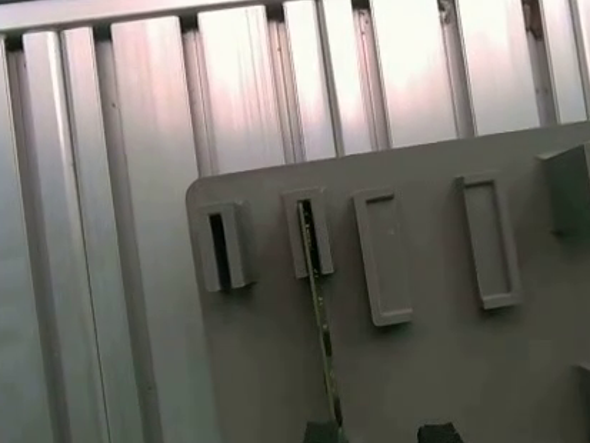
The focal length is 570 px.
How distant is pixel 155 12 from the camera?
0.266 m

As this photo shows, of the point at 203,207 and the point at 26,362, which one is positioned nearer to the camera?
the point at 203,207

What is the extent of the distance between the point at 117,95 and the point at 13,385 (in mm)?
138

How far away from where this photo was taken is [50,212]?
26.3 centimetres

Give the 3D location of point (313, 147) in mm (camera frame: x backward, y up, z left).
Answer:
(-258, 33, -9)

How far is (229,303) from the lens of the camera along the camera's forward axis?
249 millimetres

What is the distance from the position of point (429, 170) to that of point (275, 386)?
0.116 metres

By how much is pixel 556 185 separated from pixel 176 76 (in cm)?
17.6

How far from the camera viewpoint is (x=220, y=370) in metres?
0.249

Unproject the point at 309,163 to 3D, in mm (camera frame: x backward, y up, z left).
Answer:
(-250, 25, -7)

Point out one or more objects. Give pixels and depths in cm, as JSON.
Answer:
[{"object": "grey holder tray", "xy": [540, 352], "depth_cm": 24.1}]

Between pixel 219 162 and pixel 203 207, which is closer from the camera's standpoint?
pixel 203 207

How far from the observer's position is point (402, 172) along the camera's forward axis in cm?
24.7

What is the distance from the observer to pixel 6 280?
0.860 feet

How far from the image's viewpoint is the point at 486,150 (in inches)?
9.72

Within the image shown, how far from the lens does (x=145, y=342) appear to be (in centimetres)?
25.9

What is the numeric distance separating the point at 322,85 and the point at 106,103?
10.0 centimetres

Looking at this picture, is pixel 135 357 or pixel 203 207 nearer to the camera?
pixel 203 207
